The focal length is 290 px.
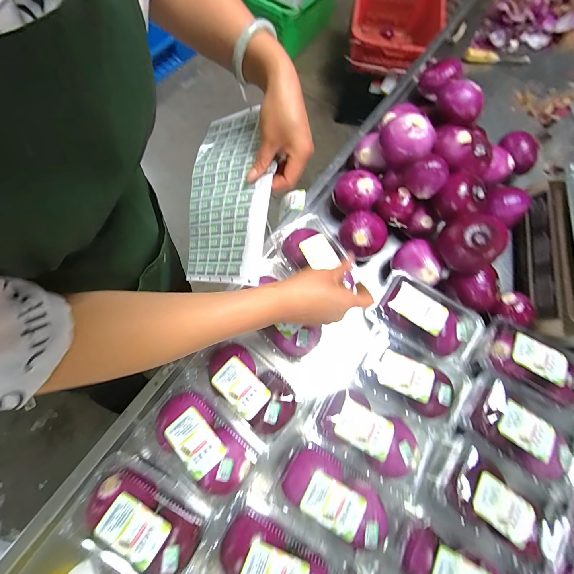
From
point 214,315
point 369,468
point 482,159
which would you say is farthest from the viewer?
point 482,159

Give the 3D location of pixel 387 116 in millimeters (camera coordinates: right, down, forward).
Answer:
(212, -358, 613)

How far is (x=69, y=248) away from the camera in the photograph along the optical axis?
215mm

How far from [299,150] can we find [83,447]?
53.94 inches

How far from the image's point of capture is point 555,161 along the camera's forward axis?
667 mm

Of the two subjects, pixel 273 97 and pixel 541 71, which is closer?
pixel 273 97

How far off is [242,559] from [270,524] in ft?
0.195

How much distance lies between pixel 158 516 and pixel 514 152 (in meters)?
0.871

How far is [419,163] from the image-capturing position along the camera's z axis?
0.485m

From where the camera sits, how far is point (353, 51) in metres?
1.324

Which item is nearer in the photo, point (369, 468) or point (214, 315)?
point (214, 315)

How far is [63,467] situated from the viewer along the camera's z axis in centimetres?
109.8

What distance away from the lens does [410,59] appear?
123.7 centimetres

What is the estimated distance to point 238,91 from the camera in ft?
5.381

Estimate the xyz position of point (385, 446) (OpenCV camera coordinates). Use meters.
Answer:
(0.137, 0.220, 0.403)

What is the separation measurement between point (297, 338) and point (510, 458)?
1.178 feet

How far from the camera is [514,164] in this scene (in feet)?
1.910

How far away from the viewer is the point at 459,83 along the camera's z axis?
0.595m

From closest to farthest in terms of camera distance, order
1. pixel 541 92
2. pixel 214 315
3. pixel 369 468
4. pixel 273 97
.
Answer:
1. pixel 214 315
2. pixel 273 97
3. pixel 369 468
4. pixel 541 92

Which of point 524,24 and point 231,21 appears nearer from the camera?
point 231,21

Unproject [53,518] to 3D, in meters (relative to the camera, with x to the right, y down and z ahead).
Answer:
(-0.316, 0.314, 0.394)

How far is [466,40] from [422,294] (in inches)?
30.40

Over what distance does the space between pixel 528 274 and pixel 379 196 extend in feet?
1.059
